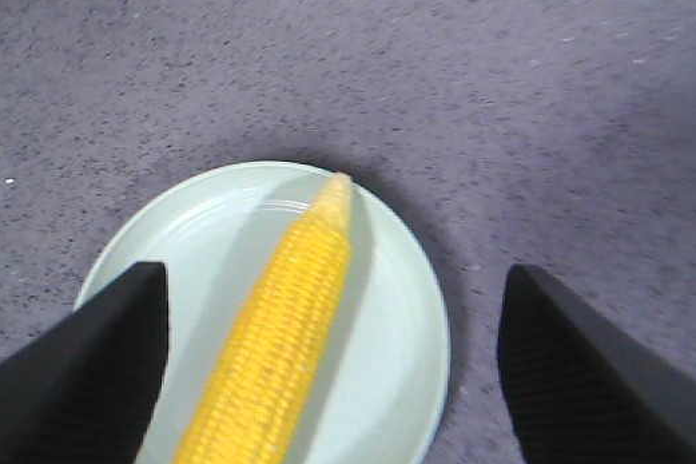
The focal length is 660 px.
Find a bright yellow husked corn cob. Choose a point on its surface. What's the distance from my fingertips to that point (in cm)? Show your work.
Where the fingertips would meet: at (341, 311), depth ~ 12.0 cm
Bright yellow husked corn cob: at (237, 440), depth ~ 29.5 cm
Forward = object depth - fingertip depth = 29.5 - 12.0 = 17.5 cm
Right of the fingertips ~ -4.7 cm
Down from the fingertips ~ 10.1 cm
Distance = sqrt(forward**2 + right**2 + down**2) = sqrt(17.5**2 + (-4.7)**2 + 10.1**2) = 20.7 cm
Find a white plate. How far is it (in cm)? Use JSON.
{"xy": [215, 226], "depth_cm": 37.3}
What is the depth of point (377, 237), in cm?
35.8
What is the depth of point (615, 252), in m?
0.365
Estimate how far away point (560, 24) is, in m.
0.423
